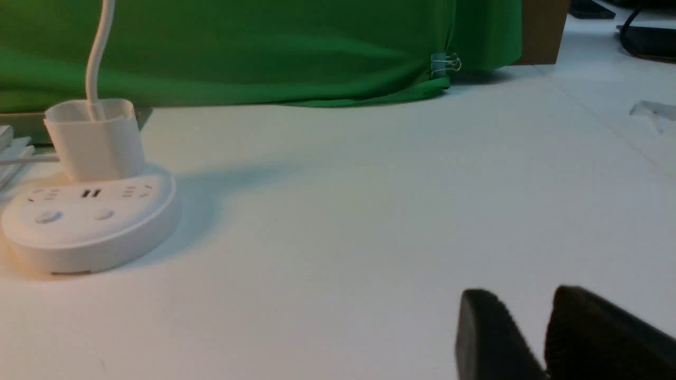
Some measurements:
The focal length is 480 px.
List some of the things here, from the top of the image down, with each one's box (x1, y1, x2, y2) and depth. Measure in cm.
1. green cloth: [0, 0, 521, 112]; 60.7 cm
2. brown cardboard box: [514, 0, 570, 65]; 70.6 cm
3. white power adapter: [2, 0, 180, 274]; 37.9 cm
4. black electronic device: [618, 0, 676, 62]; 81.1 cm
5. white power strip: [2, 165, 181, 274]; 36.0 cm

